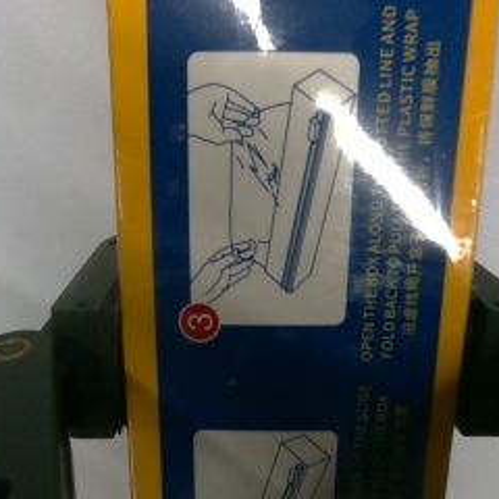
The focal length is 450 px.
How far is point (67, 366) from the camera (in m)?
0.062
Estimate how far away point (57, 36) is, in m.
0.106
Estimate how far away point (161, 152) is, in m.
0.055
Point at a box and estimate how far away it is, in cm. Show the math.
Pixel: (300, 109)
Opposite edges: (121, 249), (473, 249)
Apparent size = 473 - 121 = 352 px
Physical size ≈ 4.5 cm
Depth = focal length × physical size / apparent size = 450 × 4.5 / 352 = 5.8 cm
